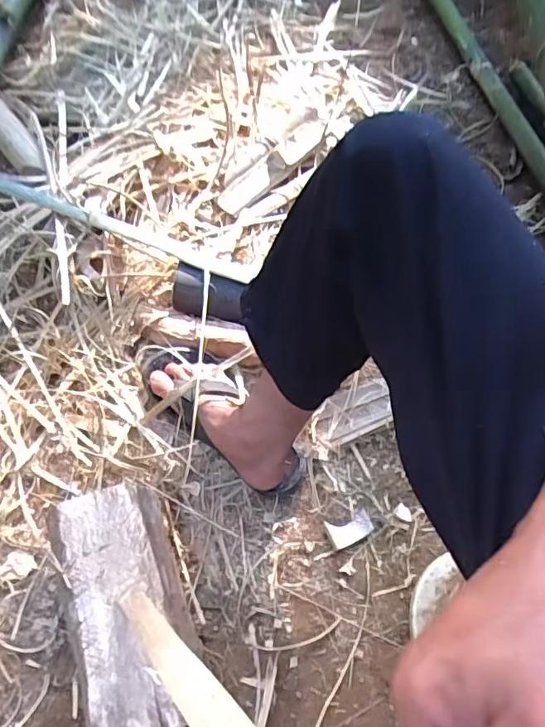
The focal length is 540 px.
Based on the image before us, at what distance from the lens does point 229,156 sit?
3.298 ft

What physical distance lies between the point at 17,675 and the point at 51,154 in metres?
0.810

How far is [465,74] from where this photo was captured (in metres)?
1.180

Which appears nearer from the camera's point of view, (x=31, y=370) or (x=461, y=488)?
(x=461, y=488)

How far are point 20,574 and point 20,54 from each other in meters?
1.124

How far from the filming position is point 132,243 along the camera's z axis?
86.8 cm

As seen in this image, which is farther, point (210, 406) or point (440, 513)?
point (210, 406)

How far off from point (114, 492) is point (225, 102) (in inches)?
30.90

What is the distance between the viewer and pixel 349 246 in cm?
49.2

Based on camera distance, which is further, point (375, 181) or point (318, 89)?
point (318, 89)

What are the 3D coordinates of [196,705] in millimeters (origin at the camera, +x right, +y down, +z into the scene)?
(-46, 210, 331)

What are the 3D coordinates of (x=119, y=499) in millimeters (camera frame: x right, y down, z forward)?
(-182, 163, 645)

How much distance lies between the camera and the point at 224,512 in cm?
76.2

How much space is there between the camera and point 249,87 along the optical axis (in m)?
1.046

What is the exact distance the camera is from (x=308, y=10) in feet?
4.503

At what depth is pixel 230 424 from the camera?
2.273 ft

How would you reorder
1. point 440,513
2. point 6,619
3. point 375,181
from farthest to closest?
point 6,619 > point 440,513 > point 375,181

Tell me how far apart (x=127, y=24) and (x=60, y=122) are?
44.4 centimetres

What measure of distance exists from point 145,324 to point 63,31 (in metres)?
0.941

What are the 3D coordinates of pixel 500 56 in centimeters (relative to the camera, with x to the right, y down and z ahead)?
(51.9, -69.9, 123.1)

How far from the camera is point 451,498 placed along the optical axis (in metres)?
0.487

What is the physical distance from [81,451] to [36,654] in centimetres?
26.1

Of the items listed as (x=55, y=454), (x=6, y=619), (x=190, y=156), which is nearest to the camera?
(x=6, y=619)
